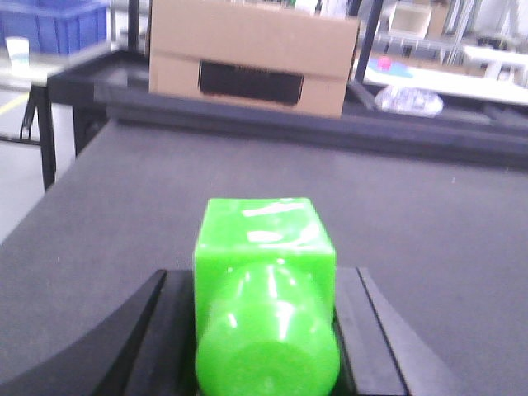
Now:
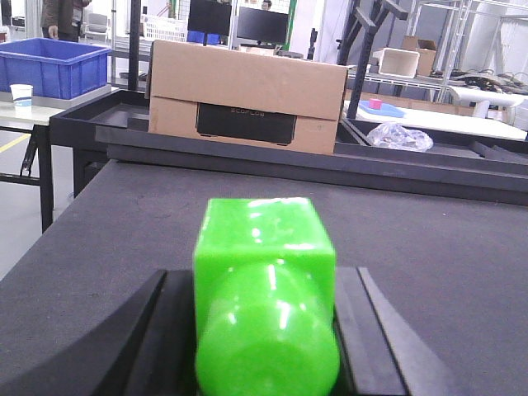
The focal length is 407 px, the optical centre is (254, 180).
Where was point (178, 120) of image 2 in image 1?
[180, 78]
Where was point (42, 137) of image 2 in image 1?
[41, 96]
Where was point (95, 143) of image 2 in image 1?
[94, 104]
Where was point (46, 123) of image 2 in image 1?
[44, 82]
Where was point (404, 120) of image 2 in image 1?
[414, 81]
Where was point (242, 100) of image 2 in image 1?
[246, 58]
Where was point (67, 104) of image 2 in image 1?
[65, 60]
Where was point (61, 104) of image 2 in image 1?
[59, 60]
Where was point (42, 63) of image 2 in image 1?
[38, 17]
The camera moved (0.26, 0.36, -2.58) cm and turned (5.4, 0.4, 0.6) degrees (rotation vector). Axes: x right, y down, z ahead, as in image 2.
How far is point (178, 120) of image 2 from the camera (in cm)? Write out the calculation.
In image 1: (180, 78)
Lens distortion: small
Corrected for the turn = (180, 78) rotated by (-5.4, -0.4, -0.6) degrees = (178, 119)
Parallax in y = 119 - 120 = -1 px, too small to triangulate
Depth by eye ≈ 95.3 cm
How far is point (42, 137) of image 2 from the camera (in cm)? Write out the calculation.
In image 1: (41, 96)
Lens distortion: small
Corrected for the turn = (41, 96) rotated by (-5.4, -0.4, -0.6) degrees = (40, 137)
Parallax in x = 40 - 42 = -2 px, too small to triangulate
Depth by eye ≈ 129.9 cm
